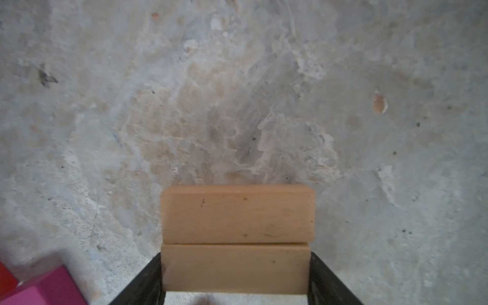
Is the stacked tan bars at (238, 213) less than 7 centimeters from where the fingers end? Yes.
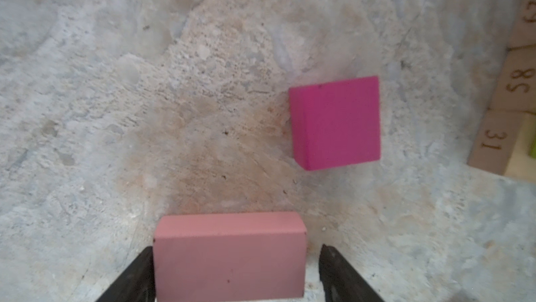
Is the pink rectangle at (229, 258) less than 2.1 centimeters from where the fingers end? Yes.
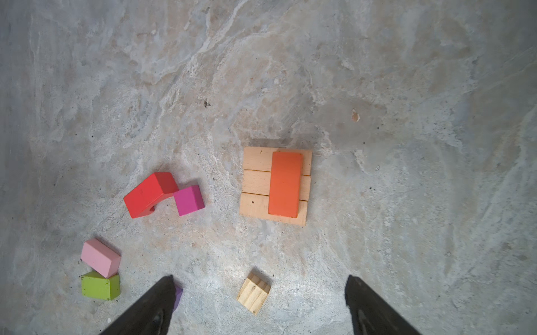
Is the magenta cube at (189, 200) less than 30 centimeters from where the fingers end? Yes.
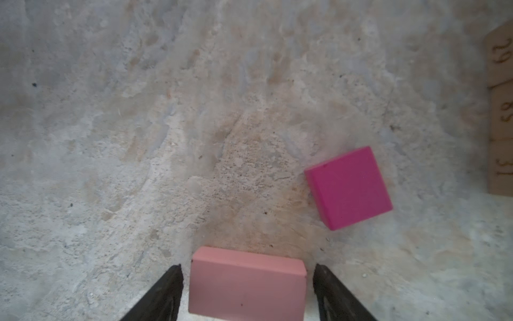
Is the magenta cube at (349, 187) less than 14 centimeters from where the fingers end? Yes.
